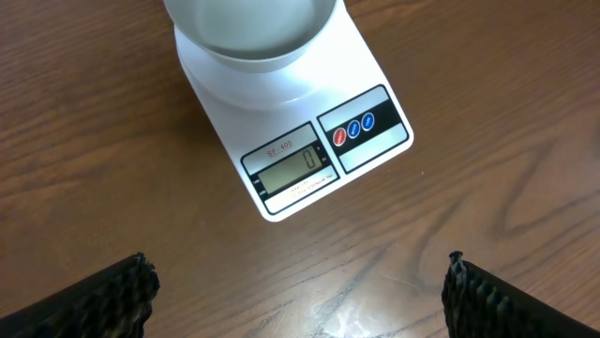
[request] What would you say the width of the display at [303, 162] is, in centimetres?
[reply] ~2 cm
